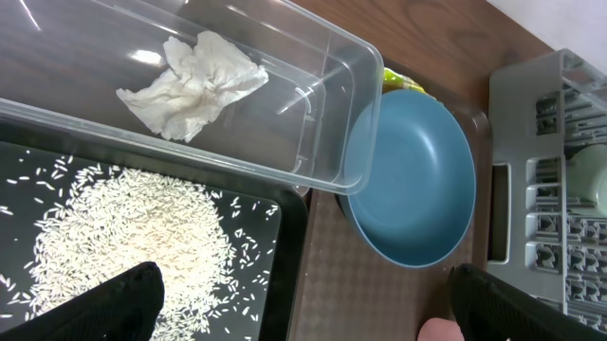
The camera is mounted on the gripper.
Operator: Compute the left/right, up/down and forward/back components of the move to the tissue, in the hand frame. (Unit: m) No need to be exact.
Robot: 0.08 left, then 0.03 up, then 0.21 forward
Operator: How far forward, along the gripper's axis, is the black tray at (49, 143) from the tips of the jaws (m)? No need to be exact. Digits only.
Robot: 0.15
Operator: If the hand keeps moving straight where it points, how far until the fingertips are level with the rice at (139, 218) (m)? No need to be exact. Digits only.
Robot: 0.14
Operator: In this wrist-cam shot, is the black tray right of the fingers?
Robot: no
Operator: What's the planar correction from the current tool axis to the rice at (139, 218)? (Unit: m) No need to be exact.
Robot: 0.14 left, then 0.08 down
